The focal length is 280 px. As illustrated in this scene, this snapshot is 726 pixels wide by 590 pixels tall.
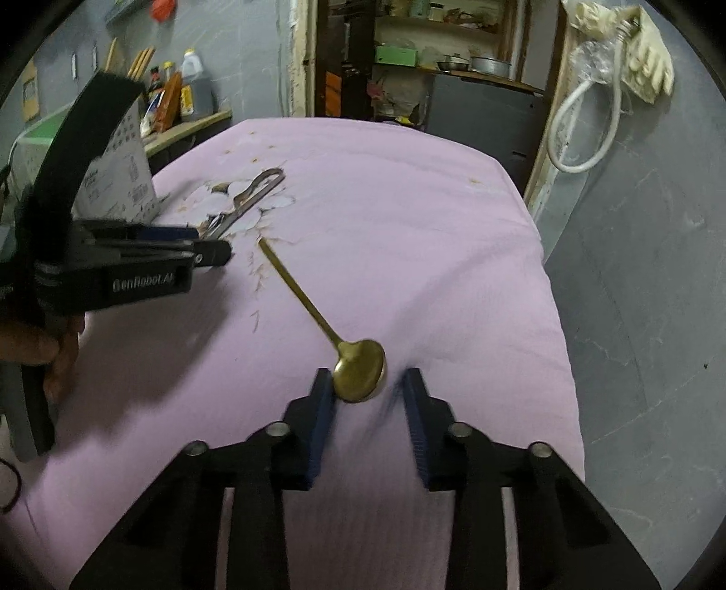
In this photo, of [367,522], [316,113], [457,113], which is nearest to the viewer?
[367,522]

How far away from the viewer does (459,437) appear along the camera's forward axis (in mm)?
76

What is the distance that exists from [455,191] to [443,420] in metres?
0.259

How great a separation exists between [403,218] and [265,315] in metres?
0.141

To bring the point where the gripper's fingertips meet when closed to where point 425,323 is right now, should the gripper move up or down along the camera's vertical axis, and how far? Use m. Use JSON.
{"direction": "up", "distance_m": 0.027}

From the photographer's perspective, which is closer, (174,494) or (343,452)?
(174,494)

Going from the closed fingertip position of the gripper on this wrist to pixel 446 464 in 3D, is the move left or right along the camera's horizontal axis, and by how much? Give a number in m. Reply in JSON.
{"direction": "right", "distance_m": 0.022}

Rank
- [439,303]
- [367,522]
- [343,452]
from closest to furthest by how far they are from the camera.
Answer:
[367,522], [343,452], [439,303]

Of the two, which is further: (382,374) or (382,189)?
(382,189)

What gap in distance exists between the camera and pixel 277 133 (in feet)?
1.145

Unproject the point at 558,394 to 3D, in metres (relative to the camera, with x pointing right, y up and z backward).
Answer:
(0.112, -0.051, -0.128)

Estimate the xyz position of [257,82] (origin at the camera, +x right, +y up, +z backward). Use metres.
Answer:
(-0.305, 0.636, -0.556)

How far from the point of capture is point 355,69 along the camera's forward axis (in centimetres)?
105.0

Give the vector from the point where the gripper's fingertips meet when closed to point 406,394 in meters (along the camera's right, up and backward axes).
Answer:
(0.017, -0.001, 0.013)

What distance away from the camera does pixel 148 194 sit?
0.672 ft

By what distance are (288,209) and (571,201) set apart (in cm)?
78.6

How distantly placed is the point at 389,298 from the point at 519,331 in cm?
8.5

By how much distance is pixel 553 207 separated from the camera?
645mm

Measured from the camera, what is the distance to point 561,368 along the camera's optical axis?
0.140 meters

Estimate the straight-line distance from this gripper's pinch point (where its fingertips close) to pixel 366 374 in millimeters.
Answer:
9

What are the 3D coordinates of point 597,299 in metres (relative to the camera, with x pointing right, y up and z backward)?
(0.545, 0.017, -0.488)

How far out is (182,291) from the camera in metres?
0.119

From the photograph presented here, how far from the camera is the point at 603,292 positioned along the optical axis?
1.525ft

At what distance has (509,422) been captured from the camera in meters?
0.119

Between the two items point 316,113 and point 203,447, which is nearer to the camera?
point 203,447

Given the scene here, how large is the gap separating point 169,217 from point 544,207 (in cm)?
87.0

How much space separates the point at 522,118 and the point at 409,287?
3.520ft
